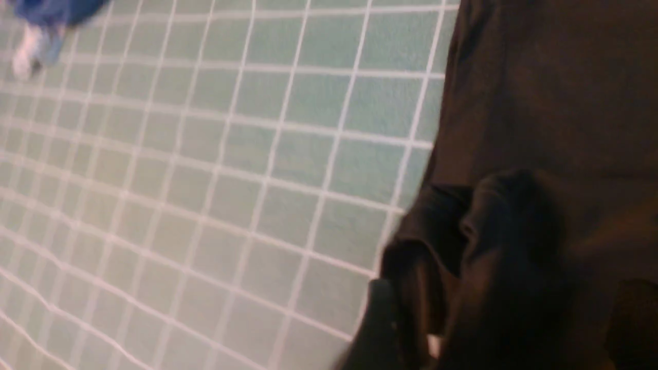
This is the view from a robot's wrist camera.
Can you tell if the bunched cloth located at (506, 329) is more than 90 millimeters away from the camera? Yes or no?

Yes.

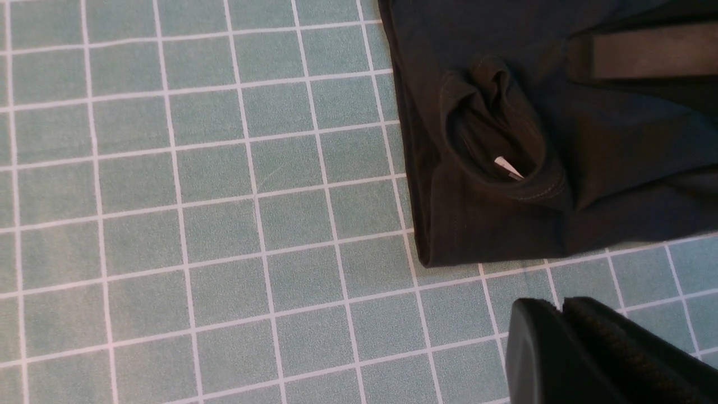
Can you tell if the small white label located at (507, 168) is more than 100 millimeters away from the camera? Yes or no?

Yes.

